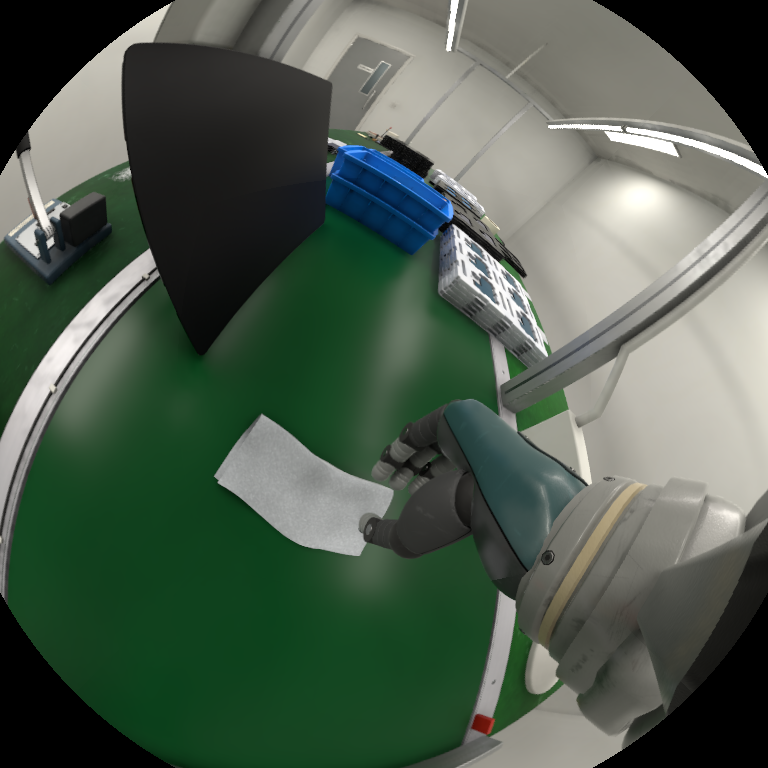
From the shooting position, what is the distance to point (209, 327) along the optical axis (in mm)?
208

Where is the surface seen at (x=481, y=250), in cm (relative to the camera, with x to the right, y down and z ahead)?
(30.9, -42.3, 72.2)

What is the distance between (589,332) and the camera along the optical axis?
32.2 centimetres

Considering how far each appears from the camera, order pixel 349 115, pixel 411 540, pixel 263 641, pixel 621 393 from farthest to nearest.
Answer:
pixel 349 115 > pixel 621 393 > pixel 263 641 > pixel 411 540

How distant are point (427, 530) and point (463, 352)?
40.0cm

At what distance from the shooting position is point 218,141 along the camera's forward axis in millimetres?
118

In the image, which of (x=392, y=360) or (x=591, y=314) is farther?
(x=591, y=314)

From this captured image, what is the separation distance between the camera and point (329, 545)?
7.68 inches

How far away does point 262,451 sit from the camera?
0.663 feet

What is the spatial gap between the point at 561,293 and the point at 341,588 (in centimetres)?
278.7

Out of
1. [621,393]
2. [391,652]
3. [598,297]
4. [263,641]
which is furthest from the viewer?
[598,297]

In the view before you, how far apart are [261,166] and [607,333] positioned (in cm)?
49.8

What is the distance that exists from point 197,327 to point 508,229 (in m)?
4.351

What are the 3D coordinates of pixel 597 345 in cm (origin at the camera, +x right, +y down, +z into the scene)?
(32.0, -5.8, 30.1)

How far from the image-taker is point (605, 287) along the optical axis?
157.8cm

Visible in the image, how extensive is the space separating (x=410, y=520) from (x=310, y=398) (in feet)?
0.599

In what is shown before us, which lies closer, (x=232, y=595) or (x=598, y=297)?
(x=232, y=595)

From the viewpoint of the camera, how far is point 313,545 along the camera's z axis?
0.188m

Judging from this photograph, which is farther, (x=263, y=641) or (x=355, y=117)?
(x=355, y=117)

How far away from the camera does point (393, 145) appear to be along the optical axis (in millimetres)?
1142

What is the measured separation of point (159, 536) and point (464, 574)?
12.31 inches

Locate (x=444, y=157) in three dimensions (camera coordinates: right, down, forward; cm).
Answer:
(82.6, -309.4, 259.4)

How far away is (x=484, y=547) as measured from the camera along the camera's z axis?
0.224 feet
